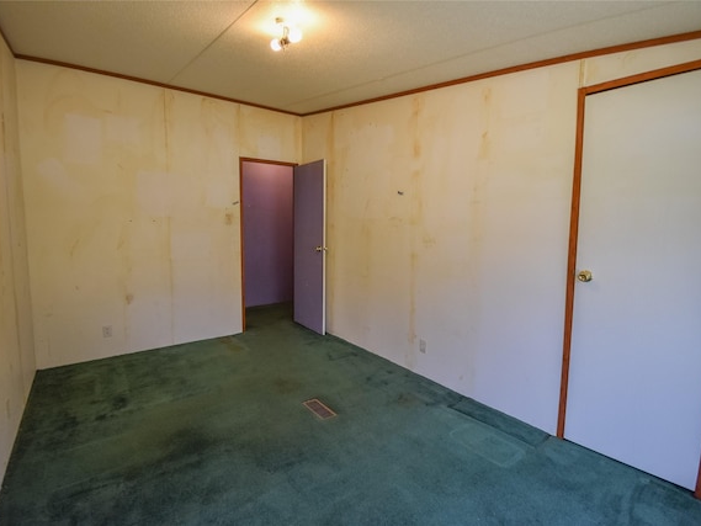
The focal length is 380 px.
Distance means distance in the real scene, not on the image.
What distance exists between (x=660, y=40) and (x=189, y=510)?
3.45 m

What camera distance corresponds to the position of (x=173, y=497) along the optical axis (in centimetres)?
189

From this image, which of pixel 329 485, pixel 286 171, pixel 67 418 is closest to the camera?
pixel 329 485

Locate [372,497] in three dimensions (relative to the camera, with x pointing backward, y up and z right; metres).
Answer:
(-1.95, -1.20, 0.11)

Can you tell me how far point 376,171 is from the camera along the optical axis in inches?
149

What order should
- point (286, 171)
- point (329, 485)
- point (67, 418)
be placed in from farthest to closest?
1. point (286, 171)
2. point (67, 418)
3. point (329, 485)

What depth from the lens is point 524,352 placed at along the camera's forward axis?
274 cm

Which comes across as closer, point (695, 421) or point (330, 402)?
point (695, 421)

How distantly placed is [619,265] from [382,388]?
189cm

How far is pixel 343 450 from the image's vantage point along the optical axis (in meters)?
2.32

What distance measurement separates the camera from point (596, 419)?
7.91 feet

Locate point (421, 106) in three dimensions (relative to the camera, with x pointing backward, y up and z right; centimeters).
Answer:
(-331, 135, 61)

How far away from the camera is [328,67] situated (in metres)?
2.92

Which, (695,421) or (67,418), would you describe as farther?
(67,418)

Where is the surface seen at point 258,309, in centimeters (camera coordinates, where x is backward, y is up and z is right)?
(-560, -69, -138)

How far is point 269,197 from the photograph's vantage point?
5.87m

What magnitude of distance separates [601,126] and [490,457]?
2089mm

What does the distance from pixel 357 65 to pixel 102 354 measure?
11.3 ft

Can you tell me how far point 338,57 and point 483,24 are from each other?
101cm

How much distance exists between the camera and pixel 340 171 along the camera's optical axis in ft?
13.7

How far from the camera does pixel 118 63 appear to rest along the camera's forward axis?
120 inches

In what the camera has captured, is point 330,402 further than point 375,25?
Yes

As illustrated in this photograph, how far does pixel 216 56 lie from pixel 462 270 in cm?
250
